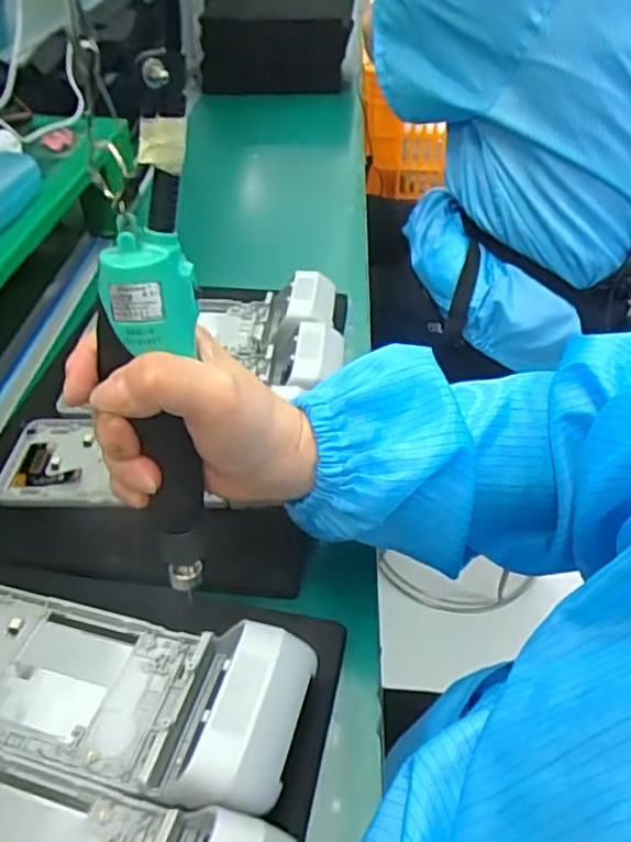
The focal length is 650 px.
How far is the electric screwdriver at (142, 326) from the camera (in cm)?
31.7
